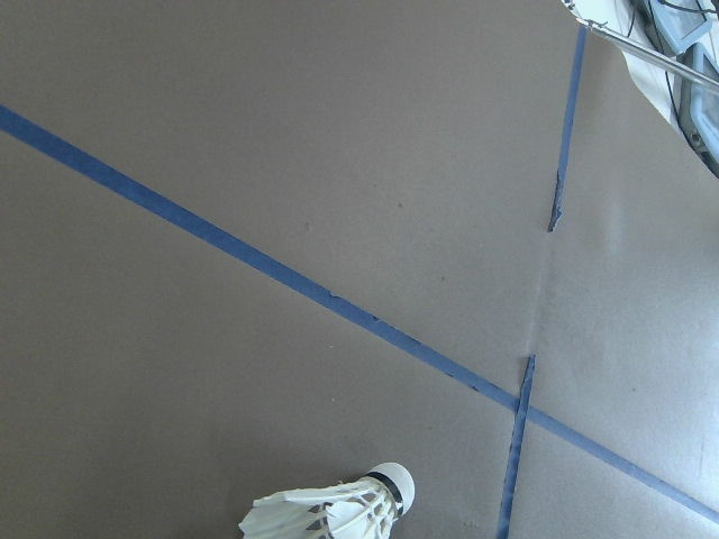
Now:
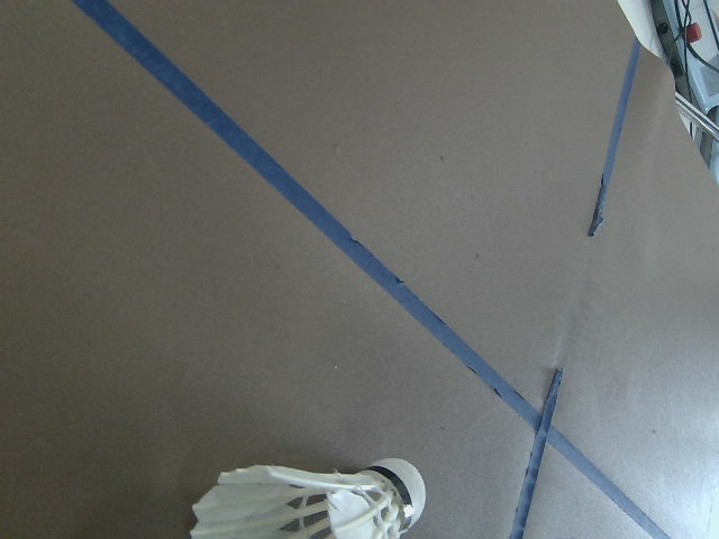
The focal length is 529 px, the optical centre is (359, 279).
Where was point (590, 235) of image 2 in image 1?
[550, 230]
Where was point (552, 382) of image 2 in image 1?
[526, 368]
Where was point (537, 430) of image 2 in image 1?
[516, 412]
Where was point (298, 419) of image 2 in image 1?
[309, 445]
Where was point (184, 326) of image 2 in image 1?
[212, 396]
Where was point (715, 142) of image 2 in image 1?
[692, 84]
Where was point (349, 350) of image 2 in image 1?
[342, 384]
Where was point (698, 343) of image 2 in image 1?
[675, 299]
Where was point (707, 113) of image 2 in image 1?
[682, 57]
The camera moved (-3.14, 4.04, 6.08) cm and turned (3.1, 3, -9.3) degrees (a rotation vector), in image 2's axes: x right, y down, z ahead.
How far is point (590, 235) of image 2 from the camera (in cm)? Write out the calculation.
In image 1: (550, 230)
Lens distortion: small
With the camera's turn undone = (550, 230) rotated by (-3.1, -3, 9.3) degrees = (522, 288)
Parallax in x = 522 - 590 = -68 px
Pixels from centre = 522 - 359 = 163 px
Depth = (focal length * move right - pixels from centre * move ahead) / parallax = (529 * (-3.14) - 163 * 6.08) / (-68) = (-1661.06 - 991.04) / (-68) = -2652.1 / (-68) = 39.0 cm
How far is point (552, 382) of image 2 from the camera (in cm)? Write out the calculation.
In image 1: (526, 368)
Lens distortion: small
With the camera's turn undone = (526, 368) rotated by (-3.1, -3, 9.3) degrees = (479, 420)
Parallax in x = 479 - 552 = -73 px
Pixels from centre = 479 - 359 = 120 px
Depth = (focal length * move right - pixels from centre * move ahead) / parallax = (529 * (-3.14) - 120 * 6.08) / (-73) = (-1661.06 - 729.6) / (-73) = -2390.66 / (-73) = 32.7 cm
